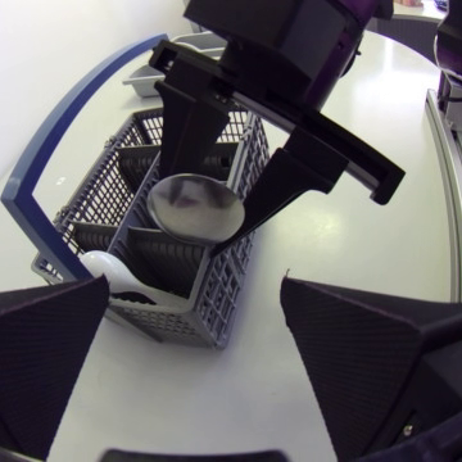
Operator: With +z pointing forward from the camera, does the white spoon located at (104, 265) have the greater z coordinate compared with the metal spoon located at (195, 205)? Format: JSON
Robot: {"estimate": "yes"}
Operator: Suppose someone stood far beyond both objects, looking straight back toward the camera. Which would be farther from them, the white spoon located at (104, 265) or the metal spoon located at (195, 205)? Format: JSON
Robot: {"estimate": "the metal spoon"}
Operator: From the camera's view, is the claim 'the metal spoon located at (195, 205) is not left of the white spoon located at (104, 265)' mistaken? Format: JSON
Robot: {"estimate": "no"}
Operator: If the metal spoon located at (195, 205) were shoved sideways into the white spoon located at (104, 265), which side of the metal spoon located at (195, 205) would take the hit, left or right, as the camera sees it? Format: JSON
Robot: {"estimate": "left"}
